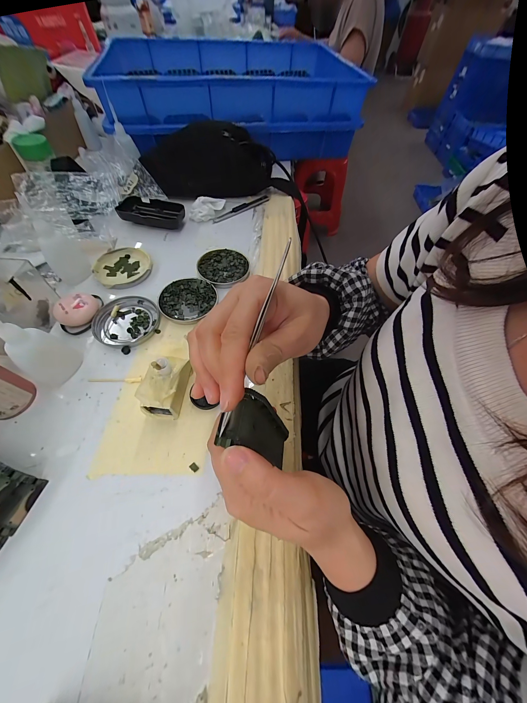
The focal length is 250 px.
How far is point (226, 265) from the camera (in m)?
0.37
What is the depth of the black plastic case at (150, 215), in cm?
42.9
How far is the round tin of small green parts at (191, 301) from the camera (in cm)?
34.0
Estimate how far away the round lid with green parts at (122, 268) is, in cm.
37.0
